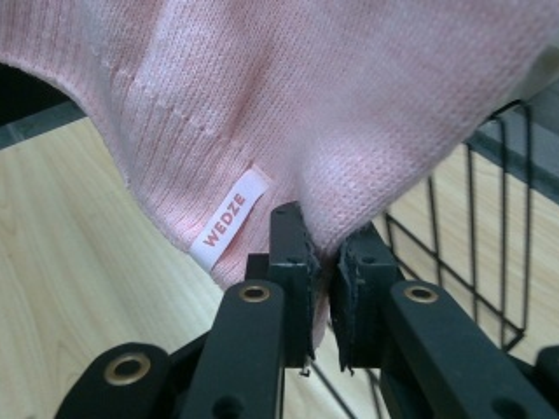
- the small white label real width: 11 mm
- the small white label/the fabric farther from lens: the small white label
